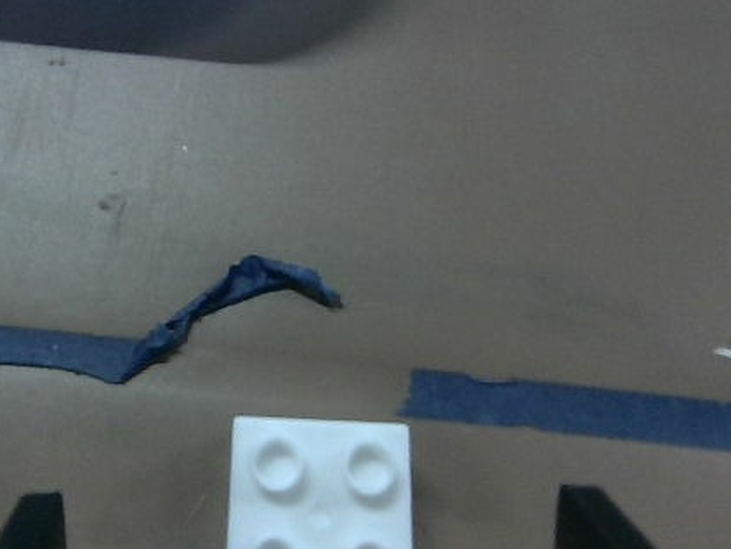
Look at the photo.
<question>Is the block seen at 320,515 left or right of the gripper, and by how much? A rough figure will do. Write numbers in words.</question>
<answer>Right by one millimetre</answer>
